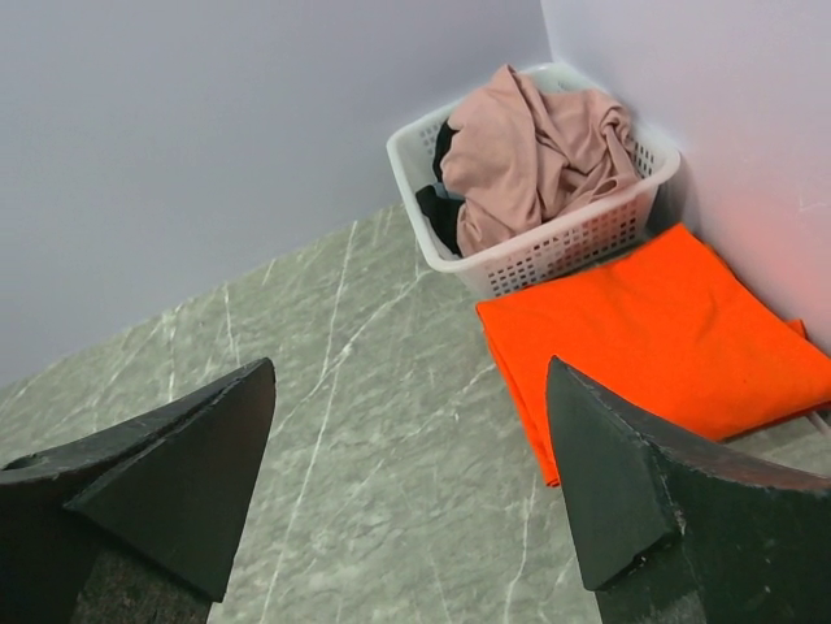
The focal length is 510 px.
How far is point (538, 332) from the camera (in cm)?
47.1
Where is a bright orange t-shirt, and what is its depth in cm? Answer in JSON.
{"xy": [656, 341], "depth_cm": 42.3}
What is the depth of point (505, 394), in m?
0.501
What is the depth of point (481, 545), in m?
0.414
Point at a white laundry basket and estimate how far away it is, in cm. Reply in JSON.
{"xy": [558, 254], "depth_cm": 52.7}
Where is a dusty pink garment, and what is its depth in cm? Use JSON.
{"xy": [533, 148], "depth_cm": 54.2}
